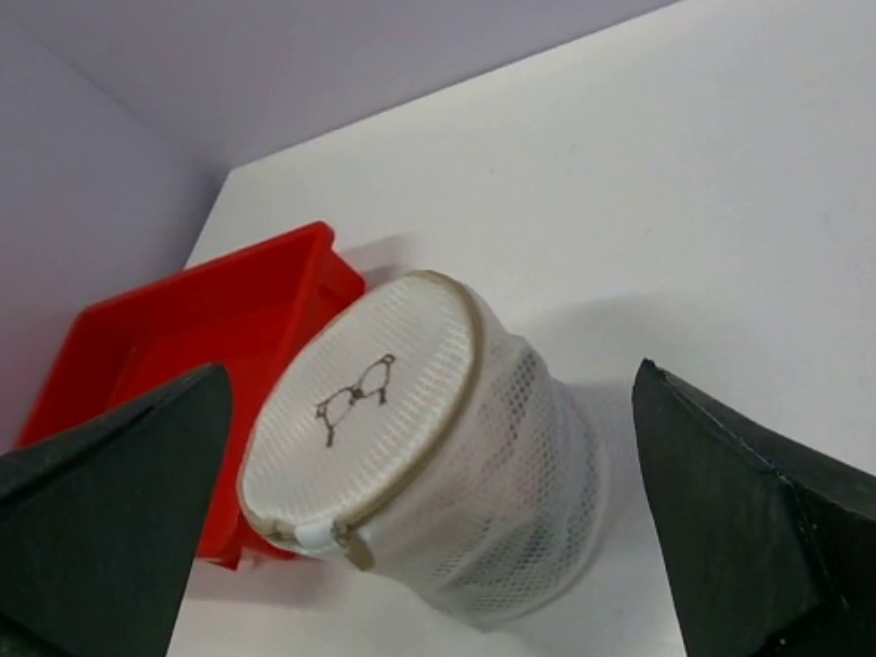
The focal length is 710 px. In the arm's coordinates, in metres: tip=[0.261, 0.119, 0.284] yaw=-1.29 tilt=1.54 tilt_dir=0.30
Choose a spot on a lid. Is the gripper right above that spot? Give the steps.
Lid: at (373, 393)
Spot straight below the gripper: (797, 632)
Gap right in the image ≈ -0.137 m
Gap up in the image ≈ 0.102 m
Image right, in the arm's axes = (cos(yaw), sin(yaw)) = (cos(-1.29), sin(-1.29)) = (0.277, -0.961)
Image up, in the arm's axes = (-sin(yaw), cos(yaw)) = (0.961, 0.277)
Move = gap right * image right + gap up * image up = -0.137 * (0.277, -0.961) + 0.102 * (0.961, 0.277) = (0.060, 0.160) m
Target = tip + move = (0.261, 0.119) + (0.060, 0.160) = (0.321, 0.279) m
Length of the move = sqrt(0.060^2 + 0.160^2) = 0.171 m
Lined up (within 0.02 m)? 0.171 >= 0.02, so no
